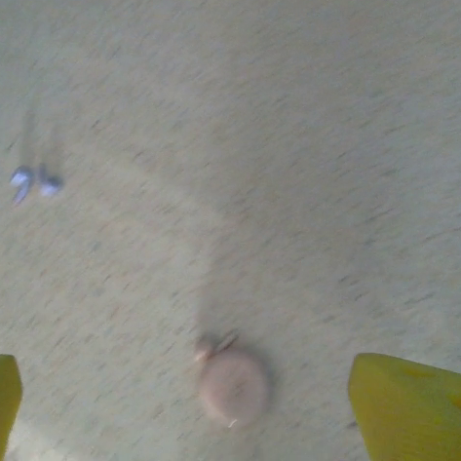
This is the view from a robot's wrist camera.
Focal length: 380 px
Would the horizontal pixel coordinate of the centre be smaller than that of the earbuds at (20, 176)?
no
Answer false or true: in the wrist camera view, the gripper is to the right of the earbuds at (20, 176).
true
